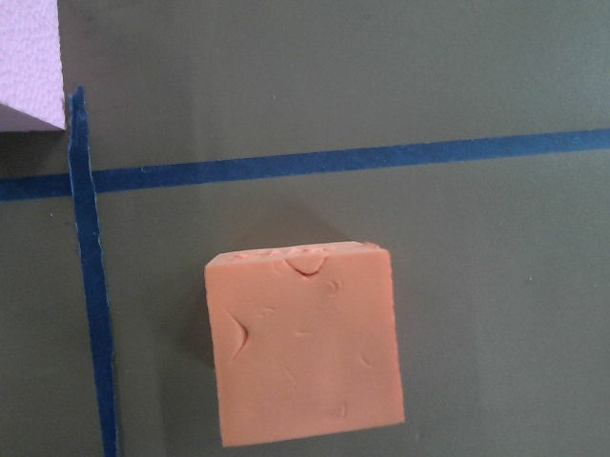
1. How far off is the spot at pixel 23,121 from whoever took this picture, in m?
roughly 0.168 m
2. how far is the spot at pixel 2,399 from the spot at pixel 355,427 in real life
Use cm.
roughly 15.3 cm
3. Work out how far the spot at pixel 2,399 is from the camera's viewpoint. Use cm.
roughly 19.0 cm
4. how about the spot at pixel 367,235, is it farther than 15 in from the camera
no
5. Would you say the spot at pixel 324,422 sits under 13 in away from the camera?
yes
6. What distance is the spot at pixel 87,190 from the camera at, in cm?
roughly 19.0 cm
